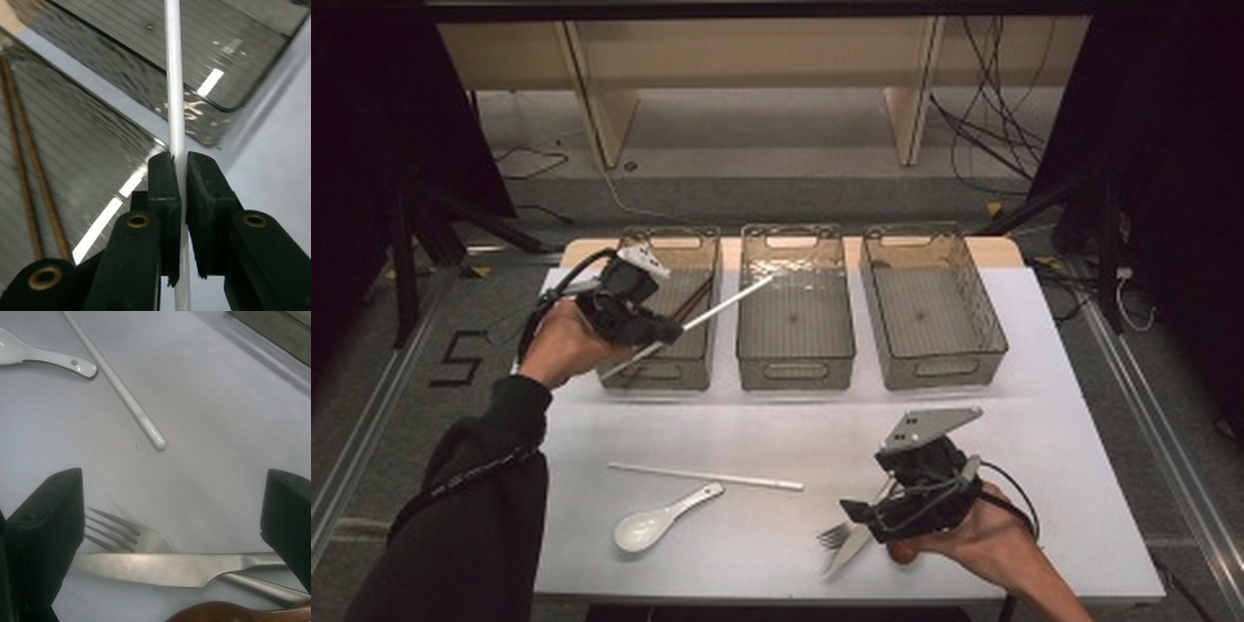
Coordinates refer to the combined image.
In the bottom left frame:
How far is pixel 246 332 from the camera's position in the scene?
0.859 feet

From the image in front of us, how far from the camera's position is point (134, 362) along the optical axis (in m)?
0.257

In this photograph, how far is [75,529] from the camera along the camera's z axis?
0.088 meters

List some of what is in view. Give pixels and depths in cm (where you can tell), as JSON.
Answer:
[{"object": "knife", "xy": [177, 565], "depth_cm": 17.3}, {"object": "fork", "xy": [123, 535], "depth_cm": 18.7}, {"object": "brown handle", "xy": [236, 613]}]

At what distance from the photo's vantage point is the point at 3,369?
265 millimetres

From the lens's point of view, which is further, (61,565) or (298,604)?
(298,604)

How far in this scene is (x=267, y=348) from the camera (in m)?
0.253

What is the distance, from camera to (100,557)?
174 mm

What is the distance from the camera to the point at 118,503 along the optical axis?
202mm

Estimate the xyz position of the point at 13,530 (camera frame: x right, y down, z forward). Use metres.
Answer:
(-0.032, 0.015, 0.063)

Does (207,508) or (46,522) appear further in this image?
(207,508)

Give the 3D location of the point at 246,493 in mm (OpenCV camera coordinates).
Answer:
(64, 19, 199)

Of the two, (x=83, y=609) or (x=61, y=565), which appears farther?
(x=83, y=609)

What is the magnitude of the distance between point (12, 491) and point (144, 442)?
108 mm

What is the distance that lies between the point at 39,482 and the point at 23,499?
0.017 m

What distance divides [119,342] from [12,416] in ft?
0.396

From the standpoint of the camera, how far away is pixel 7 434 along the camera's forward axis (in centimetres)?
23.4

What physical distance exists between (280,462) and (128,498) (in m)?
0.113
